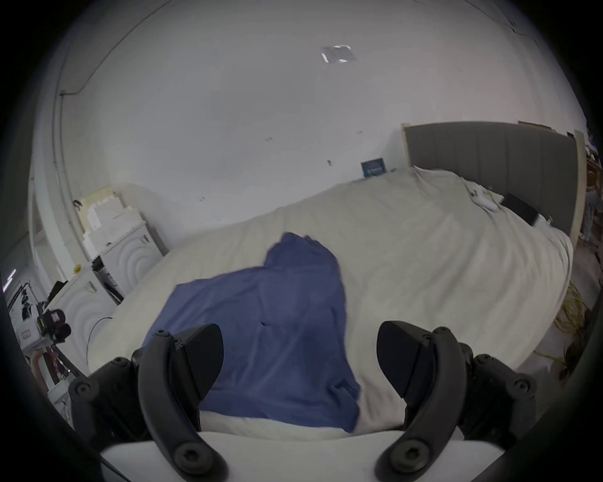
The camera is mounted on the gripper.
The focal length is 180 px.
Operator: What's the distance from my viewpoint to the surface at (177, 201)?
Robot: 121.5 centimetres
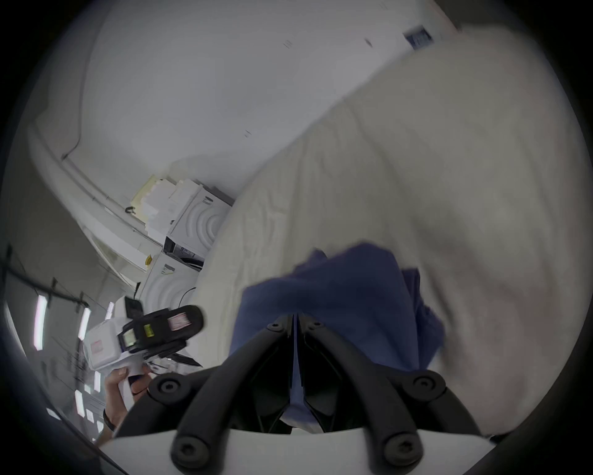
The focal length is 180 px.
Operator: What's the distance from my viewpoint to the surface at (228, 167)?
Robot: 130.0 centimetres
